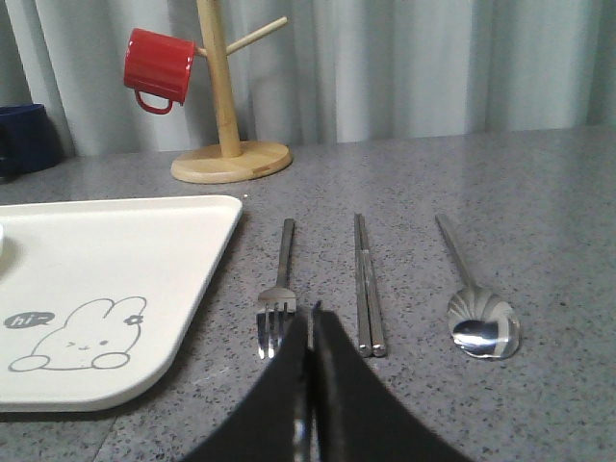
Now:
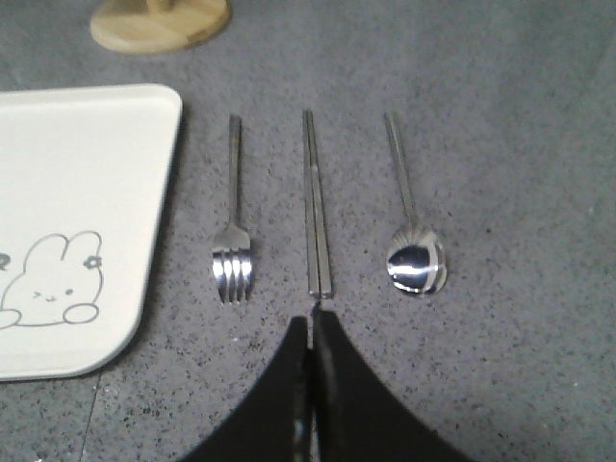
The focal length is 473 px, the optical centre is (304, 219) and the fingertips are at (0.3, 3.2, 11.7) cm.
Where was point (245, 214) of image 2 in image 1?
[293, 286]
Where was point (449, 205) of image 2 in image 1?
[513, 283]
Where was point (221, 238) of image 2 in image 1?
[266, 294]
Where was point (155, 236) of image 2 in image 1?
[199, 298]
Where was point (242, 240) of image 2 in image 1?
[287, 296]
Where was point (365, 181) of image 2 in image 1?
[419, 264]
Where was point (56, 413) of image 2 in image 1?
[57, 453]
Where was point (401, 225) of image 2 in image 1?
[459, 291]
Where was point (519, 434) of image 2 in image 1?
out of view
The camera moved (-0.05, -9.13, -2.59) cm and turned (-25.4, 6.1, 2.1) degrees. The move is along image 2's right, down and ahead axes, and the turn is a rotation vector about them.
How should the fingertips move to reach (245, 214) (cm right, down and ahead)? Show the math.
Same point in image 1: (293, 286)
Lens distortion: small
Corrected for the turn = (293, 286) rotated by (25.4, -6.1, -2.1) degrees = (239, 72)
Disparity in y = 72 - 214 = -142 px
Pixels from centre = 72 - 219 = -147 px
Depth = (focal length * move down - pixels from centre * move ahead) / disparity = (473 * (-9.13) - (-147) * (-2.59)) / (-142) = (-4318.49 - 380.73) / (-142) = -4699.22 / (-142) = 33.1 cm
Right of the camera = (x - centre x) * depth / focal length = (245 - 304) * 33.1 / 473 = -4.1 cm
Down from the camera = (y - centre y) * depth / focal length = (214 - 219) * 33.1 / 473 = -0.3 cm
Offset = (right, down, depth) - fingertips = (-4.1, -0.3, 33.1) - (0.3, 3.2, 11.7) = (-4.4, -3.5, 21.4) cm
Is that point where the fingertips would close? no
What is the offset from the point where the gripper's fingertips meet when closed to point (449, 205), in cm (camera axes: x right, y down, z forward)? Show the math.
Same point in image 1: (513, 283)
Lens distortion: small
Corrected for the turn = (513, 283) rotated by (25.4, -6.1, -2.1) degrees = (460, 63)
Disparity in y = 63 - 205 = -142 px
Pixels from centre = 63 - 219 = -156 px
Depth = (focal length * move down - pixels from centre * move ahead) / disparity = (473 * (-9.13) - (-156) * (-2.59)) / (-142) = (-4318.49 - 404.04) / (-142) = -4722.53 / (-142) = 33.3 cm
Right of the camera = (x - centre x) * depth / focal length = (449 - 304) * 33.3 / 473 = 10.2 cm
Down from the camera = (y - centre y) * depth / focal length = (205 - 219) * 33.3 / 473 = -1.0 cm
Offset = (right, down, depth) - fingertips = (10.2, -1.0, 33.3) - (0.3, 3.2, 11.7) = (9.9, -4.2, 21.6) cm
Is that point where the fingertips would close? no
